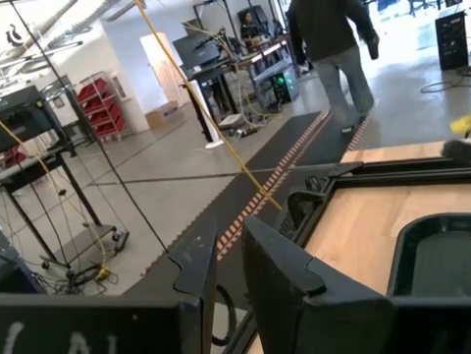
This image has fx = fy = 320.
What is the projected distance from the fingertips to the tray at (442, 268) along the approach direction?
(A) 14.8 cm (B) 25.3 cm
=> B
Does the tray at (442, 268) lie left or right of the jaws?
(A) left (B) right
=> B
